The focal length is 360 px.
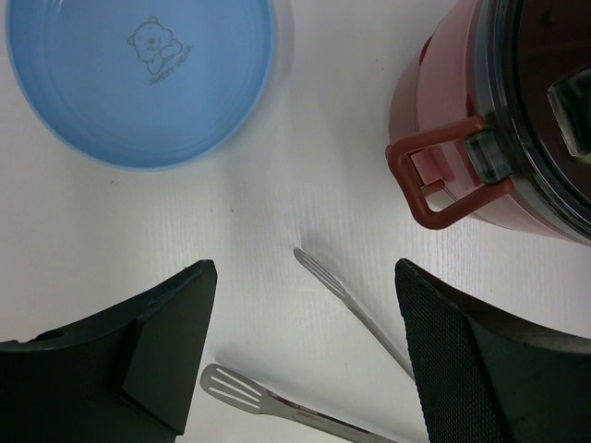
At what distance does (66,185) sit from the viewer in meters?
0.302

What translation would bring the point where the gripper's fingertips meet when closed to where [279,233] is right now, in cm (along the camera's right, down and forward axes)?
(-1.8, -0.9, 15.3)

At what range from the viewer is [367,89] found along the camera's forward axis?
0.287 m

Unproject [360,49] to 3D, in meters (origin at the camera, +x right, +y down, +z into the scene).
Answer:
(0.048, -0.137, 0.284)

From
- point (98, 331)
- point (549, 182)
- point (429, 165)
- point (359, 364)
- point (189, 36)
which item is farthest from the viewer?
point (359, 364)

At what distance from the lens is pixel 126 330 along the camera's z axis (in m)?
0.079

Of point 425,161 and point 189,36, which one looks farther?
point 189,36

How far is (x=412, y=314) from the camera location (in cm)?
12.5

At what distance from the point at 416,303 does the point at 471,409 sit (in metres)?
0.043

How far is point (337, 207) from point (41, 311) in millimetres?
275

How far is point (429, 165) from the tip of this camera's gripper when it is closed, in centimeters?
9.0

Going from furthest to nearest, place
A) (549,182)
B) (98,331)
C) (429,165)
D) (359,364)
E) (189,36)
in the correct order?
(359,364) → (189,36) → (429,165) → (549,182) → (98,331)

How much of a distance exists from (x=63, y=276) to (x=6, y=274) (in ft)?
0.167

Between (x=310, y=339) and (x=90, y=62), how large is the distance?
0.290 m

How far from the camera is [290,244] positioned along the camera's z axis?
0.993 feet

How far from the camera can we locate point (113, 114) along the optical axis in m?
0.289

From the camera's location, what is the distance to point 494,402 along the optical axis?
6.9 cm

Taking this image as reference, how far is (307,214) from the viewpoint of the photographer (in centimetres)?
30.0

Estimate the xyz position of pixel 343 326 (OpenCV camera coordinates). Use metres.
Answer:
(0.037, 0.089, 0.309)

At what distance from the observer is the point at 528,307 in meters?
0.303

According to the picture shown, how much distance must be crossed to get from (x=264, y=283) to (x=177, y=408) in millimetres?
200

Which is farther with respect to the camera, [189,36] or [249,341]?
[249,341]

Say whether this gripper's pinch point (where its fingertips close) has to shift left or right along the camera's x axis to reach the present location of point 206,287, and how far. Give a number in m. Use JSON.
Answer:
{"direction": "left", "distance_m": 0.037}

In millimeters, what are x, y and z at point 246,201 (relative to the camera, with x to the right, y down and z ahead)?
(-45, -17, 300)

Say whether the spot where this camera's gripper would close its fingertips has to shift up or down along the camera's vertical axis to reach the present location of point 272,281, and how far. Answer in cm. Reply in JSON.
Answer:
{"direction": "down", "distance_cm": 3.1}

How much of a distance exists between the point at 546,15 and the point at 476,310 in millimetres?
97
